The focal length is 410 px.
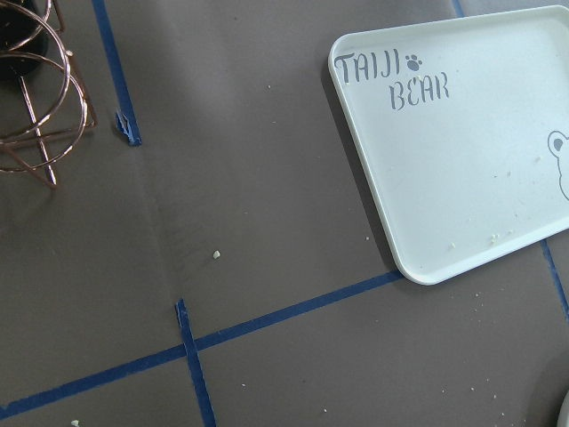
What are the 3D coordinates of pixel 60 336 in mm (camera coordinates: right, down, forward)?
(-170, 92, 314)

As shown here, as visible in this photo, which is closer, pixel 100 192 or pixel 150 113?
pixel 100 192

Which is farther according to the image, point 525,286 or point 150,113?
point 525,286

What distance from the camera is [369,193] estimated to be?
41.4cm

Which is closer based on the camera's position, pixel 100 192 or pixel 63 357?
pixel 63 357

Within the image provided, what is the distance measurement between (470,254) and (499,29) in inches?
11.30

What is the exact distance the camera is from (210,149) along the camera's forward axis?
374 mm

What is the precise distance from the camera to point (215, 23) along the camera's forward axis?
1.305ft

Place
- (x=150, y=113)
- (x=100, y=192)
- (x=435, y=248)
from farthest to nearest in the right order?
(x=435, y=248) > (x=150, y=113) > (x=100, y=192)

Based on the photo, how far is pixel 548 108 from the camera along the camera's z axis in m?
0.508

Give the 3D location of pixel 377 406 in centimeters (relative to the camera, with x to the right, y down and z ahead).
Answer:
(8.4, 17.4, 37.7)

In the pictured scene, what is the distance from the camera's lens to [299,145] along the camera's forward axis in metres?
0.401

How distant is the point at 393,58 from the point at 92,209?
0.341 metres

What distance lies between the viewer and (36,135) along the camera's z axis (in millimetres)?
333

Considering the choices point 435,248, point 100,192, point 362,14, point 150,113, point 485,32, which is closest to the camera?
point 100,192

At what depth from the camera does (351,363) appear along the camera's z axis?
14.86 inches

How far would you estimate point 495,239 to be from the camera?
0.448 m

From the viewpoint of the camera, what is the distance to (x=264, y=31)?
16.20 inches

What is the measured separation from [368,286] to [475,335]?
0.422 feet

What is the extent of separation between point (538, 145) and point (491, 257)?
0.532 ft

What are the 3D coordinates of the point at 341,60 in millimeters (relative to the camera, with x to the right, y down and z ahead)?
(59, -162, 431)

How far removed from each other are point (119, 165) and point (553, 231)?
0.466m

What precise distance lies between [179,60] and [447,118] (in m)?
0.290
